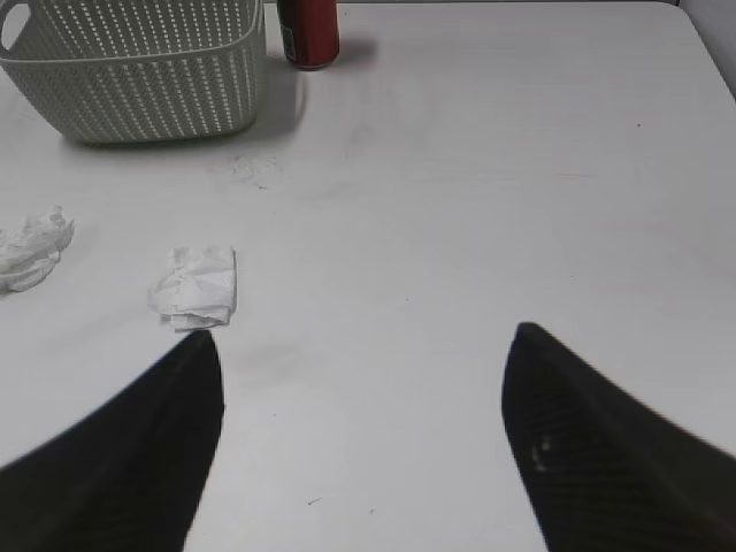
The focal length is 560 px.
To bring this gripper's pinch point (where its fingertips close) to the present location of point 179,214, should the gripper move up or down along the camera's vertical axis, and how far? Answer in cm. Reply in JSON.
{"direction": "up", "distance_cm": 5.7}

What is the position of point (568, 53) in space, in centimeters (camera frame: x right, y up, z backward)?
(19.3, 19.7, -55.4)

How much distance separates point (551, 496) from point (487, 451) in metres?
0.222

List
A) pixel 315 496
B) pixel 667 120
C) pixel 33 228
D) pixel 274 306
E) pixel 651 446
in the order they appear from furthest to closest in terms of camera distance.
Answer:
pixel 667 120, pixel 33 228, pixel 274 306, pixel 315 496, pixel 651 446

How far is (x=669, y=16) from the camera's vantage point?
58.9cm

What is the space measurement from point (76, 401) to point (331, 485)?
0.535ft

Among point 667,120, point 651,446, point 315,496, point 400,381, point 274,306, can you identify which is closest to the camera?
point 651,446

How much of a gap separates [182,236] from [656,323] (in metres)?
0.332

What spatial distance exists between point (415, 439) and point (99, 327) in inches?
8.63

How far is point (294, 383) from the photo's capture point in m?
0.341

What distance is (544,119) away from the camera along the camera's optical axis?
0.493 m

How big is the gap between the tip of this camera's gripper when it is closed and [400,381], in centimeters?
22.4

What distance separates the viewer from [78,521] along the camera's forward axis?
6.2 cm

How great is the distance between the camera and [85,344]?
366mm

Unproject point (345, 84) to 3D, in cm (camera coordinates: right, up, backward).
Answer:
(-2.4, 16.3, -54.0)

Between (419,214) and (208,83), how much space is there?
0.624 ft

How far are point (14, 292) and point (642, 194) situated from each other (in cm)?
46.0

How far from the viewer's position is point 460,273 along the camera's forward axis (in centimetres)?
39.0

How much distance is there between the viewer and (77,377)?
350 millimetres

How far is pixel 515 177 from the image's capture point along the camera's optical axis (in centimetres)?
44.8

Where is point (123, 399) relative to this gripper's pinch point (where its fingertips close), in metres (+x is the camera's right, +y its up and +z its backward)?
(-0.037, 0.003, 0.033)

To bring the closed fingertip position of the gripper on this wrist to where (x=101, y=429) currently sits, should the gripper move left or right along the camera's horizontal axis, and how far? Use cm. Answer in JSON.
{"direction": "left", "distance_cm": 3.7}

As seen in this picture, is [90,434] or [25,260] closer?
[90,434]

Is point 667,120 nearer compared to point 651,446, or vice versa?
point 651,446

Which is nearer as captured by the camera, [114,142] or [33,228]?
[33,228]

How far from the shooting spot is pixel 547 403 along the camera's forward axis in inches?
3.87

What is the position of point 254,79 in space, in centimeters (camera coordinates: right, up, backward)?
(-9.4, 14.2, -46.0)
